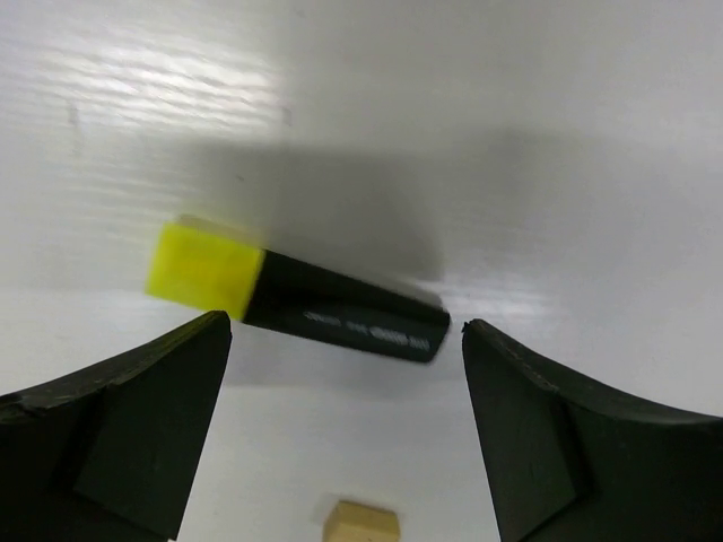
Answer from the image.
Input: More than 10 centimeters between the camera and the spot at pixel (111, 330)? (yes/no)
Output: Yes
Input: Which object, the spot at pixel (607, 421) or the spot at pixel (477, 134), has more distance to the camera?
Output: Probably the spot at pixel (477, 134).
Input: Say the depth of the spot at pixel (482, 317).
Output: Roughly 17.5 centimeters.
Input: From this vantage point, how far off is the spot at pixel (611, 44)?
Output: 13.7 centimeters or so.
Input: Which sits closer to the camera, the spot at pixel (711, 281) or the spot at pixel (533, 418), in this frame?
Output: It's the spot at pixel (533, 418).
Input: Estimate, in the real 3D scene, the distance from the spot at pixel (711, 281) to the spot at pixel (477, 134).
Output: Around 11.9 centimeters.
